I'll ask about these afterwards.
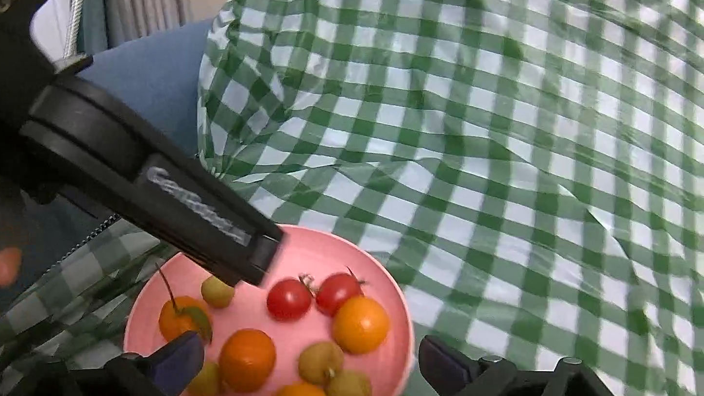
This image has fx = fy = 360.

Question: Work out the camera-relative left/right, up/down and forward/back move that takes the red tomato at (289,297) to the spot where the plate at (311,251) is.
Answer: right 0.015 metres, up 0.032 metres and forward 0.046 metres

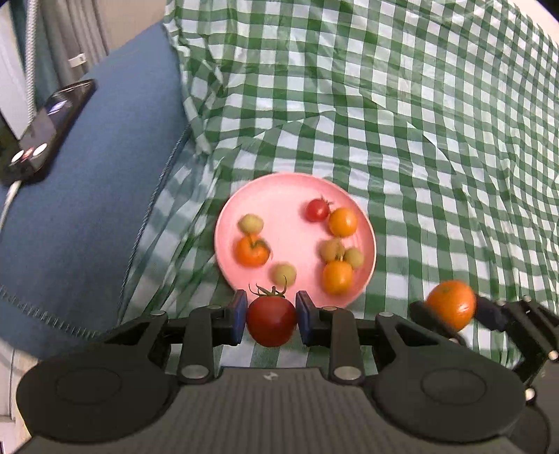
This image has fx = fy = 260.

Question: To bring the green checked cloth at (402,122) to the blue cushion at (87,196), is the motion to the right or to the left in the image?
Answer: left

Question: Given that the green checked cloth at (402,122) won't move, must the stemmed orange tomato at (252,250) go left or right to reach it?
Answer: right

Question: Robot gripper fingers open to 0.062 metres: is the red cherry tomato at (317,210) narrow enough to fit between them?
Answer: yes

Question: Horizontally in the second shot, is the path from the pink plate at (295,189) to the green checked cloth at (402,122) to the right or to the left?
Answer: right

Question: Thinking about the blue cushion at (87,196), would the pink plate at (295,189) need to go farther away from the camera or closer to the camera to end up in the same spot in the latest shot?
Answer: closer

